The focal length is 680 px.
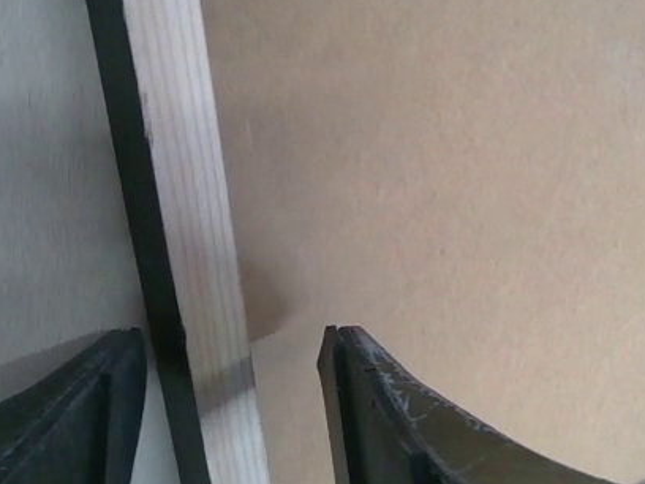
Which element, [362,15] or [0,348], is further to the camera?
[362,15]

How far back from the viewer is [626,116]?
22.7 cm

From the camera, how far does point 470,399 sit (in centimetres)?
21.5

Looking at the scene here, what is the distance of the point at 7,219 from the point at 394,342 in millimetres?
107

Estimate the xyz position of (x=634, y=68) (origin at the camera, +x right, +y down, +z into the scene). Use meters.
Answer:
(0.100, -0.056, 0.223)

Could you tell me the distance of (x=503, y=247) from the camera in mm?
207

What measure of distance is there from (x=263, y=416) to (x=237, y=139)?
6.8 cm

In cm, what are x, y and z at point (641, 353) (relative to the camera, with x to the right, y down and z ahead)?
(12.3, 4.3, 27.3)

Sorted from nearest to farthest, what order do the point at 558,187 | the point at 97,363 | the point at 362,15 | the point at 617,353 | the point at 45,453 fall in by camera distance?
the point at 45,453 → the point at 97,363 → the point at 362,15 → the point at 558,187 → the point at 617,353

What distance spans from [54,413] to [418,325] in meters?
0.12

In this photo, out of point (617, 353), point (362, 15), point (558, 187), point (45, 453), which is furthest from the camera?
point (617, 353)

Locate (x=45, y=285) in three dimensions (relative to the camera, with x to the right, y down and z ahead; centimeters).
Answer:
(-5.6, 0.9, 13.4)

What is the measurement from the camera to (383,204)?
0.17 m

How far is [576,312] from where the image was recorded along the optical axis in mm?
239

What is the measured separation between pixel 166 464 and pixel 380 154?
0.301ft

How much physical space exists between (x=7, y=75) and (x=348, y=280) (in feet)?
0.30

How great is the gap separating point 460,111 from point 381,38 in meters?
0.03

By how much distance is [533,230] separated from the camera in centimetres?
21.3

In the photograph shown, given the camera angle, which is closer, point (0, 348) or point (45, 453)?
point (45, 453)

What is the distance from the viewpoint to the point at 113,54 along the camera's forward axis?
0.12 m

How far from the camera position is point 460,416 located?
3.78 inches

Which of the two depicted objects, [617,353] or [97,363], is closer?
[97,363]

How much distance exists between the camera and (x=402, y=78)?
168 millimetres
